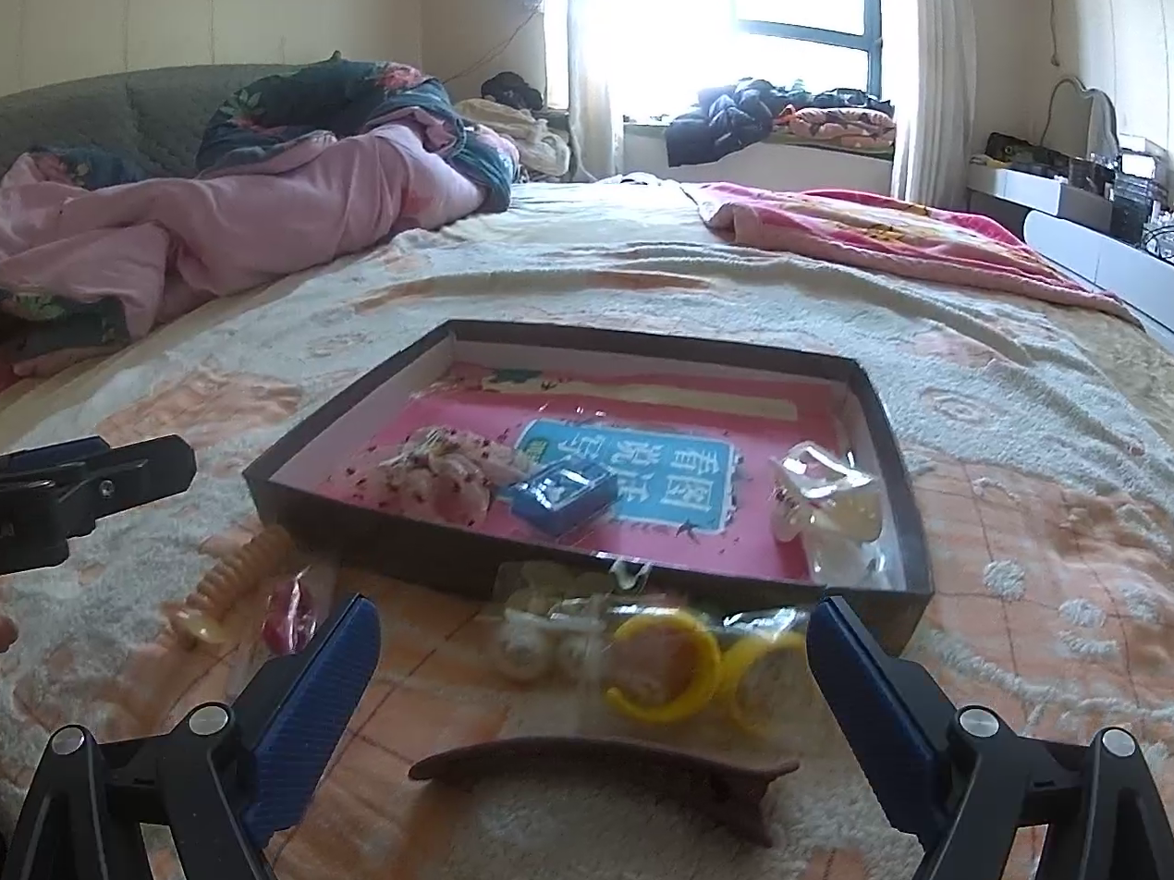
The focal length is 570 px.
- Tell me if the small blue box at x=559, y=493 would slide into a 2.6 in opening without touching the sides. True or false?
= true
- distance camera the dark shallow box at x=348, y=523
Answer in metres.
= 0.222
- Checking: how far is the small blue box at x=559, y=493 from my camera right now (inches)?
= 9.7
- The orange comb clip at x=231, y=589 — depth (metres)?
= 0.201
